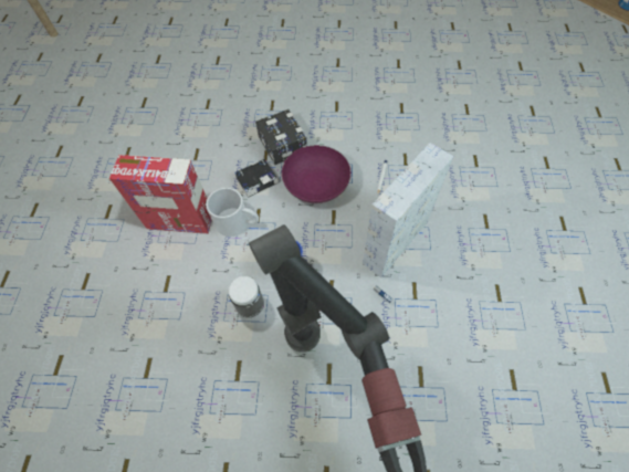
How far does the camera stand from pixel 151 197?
964 millimetres

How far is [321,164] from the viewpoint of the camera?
1.178 metres

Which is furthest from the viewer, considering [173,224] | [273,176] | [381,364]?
[273,176]

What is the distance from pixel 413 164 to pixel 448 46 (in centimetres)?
78.4

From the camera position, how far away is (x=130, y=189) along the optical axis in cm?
94.4

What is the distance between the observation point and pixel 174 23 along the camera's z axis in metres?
1.501

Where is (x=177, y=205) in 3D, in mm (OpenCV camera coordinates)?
(-310, -70, 982)

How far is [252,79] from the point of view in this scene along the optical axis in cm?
136.0

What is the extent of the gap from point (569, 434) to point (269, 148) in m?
0.951

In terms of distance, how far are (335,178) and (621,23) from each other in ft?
3.916

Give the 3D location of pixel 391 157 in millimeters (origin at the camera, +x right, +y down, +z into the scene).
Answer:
(217, -220, 1196)

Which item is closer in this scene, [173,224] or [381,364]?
[381,364]

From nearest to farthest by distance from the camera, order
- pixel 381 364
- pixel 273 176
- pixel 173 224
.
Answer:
pixel 381 364 < pixel 173 224 < pixel 273 176

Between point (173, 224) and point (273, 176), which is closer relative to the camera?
point (173, 224)

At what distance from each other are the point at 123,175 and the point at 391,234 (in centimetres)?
57.4

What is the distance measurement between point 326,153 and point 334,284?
0.372m

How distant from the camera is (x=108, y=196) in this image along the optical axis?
1.159 meters

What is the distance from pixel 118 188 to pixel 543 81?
1263mm

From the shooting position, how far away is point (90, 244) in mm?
1089

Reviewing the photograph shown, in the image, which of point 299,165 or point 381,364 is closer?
point 381,364

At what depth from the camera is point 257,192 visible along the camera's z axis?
3.760 ft

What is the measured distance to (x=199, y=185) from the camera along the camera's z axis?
1001 millimetres

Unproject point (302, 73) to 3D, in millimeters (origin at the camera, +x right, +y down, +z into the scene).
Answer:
(-38, -518, 1367)
